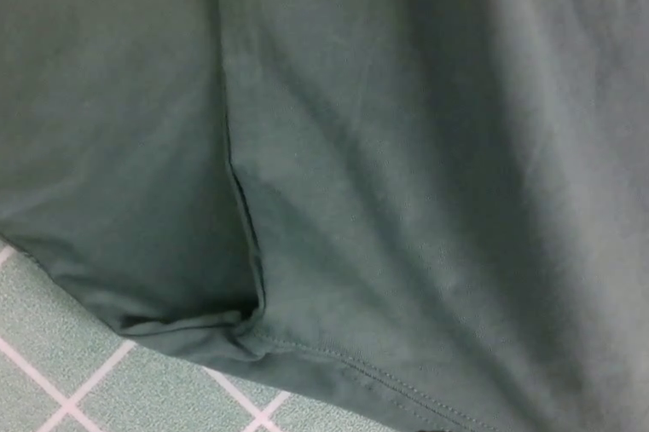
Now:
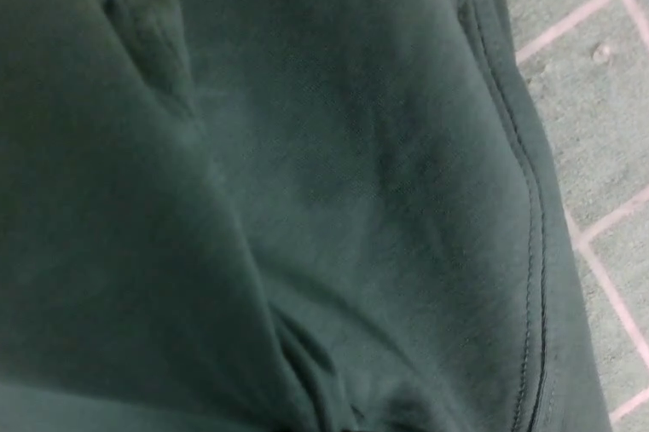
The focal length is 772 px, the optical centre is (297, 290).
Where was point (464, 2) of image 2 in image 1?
out of view
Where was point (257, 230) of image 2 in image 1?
out of view
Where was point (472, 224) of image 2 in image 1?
out of view
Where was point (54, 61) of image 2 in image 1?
out of view
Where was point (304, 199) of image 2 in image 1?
out of view
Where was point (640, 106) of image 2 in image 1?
out of view
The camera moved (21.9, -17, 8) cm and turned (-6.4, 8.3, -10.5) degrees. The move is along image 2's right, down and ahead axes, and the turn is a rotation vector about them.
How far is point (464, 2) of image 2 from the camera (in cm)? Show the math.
Match in image 1: out of view, so can't triangulate
Depth by eye: about 17.7 cm
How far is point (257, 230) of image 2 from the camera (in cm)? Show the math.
Match in image 1: out of view, so can't triangulate
Depth by eye: about 18.0 cm
